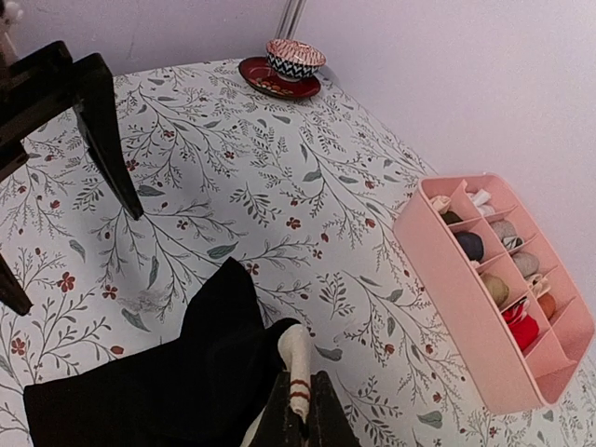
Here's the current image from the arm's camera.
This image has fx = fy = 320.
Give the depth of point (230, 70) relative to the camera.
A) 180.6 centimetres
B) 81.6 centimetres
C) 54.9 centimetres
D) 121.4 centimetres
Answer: C
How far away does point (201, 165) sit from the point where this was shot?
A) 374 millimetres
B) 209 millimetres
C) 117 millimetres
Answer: A
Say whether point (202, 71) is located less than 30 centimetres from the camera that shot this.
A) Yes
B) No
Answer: B
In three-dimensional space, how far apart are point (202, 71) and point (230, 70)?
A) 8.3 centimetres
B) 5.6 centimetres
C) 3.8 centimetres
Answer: B
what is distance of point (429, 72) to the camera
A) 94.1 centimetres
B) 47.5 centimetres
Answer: B
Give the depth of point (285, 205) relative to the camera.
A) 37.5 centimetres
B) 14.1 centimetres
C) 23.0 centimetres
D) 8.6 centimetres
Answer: A
